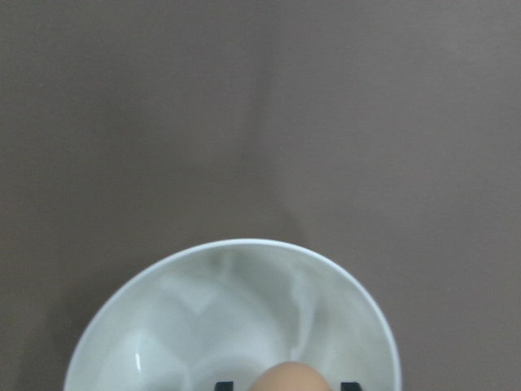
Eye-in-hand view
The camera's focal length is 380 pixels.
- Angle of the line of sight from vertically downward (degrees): 11 deg
